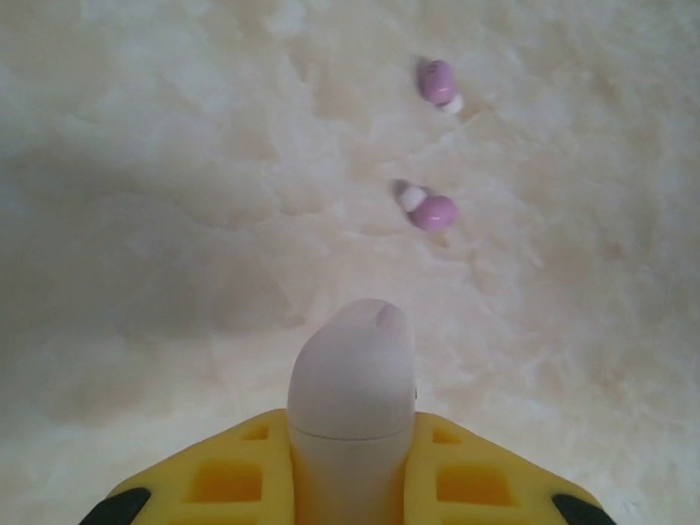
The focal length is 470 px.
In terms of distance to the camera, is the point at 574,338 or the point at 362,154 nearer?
the point at 362,154

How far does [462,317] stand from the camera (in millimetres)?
225

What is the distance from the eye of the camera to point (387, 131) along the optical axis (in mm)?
228

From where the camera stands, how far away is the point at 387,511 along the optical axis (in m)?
0.07

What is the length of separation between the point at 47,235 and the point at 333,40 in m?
0.15

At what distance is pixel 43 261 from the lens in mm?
142

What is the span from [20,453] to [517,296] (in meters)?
0.22

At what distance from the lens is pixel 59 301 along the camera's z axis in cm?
14.2

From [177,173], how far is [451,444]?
13.6 cm

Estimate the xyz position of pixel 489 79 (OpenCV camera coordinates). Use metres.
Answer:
(0.083, -0.108, 0.279)

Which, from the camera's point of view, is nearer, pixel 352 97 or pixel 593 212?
pixel 352 97

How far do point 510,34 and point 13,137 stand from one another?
0.28m

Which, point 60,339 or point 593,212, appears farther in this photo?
point 593,212

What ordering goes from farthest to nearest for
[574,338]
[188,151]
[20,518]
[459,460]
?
[574,338]
[188,151]
[20,518]
[459,460]

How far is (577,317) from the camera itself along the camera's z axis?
0.27 metres

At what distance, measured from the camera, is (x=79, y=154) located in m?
0.15

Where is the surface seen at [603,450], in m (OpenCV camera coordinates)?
(0.139, 0.103, 0.256)

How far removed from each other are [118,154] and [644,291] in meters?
0.32

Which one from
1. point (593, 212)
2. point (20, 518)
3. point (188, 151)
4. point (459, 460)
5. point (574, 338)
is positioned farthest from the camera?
point (593, 212)

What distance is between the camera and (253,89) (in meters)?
0.20

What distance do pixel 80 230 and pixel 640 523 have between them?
31.1 cm

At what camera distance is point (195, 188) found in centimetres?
17.2

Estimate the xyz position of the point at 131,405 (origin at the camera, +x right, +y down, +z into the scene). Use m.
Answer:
(-0.068, 0.045, 0.145)
